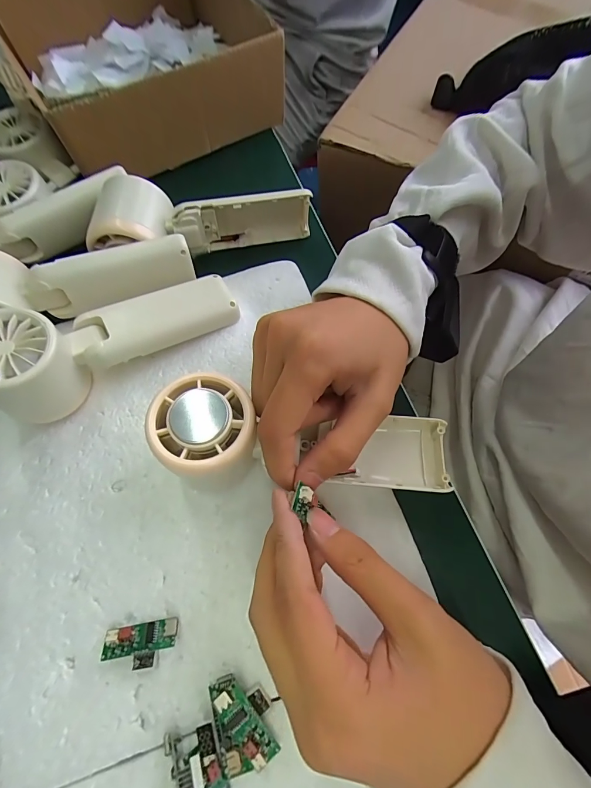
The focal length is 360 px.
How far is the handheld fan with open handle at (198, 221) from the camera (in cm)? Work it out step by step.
Opposite edges: (93, 211), (308, 222)
Actual span ≈ 16.6 cm
Span in the image = √((308 - 93)² + (222 - 211)²) = 215 px
Distance from the camera = focal length · actual span / span in the image = 360 · 16.6 / 215 = 27.8 cm
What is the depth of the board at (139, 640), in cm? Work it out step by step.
Opposite edges: (101, 653), (176, 639)
Actual span ≈ 4.1 cm
Span in the image = √((176 - 101)² + (653 - 639)²) = 76 px
Distance from the camera = focal length · actual span / span in the image = 360 · 4.1 / 76 = 19.4 cm
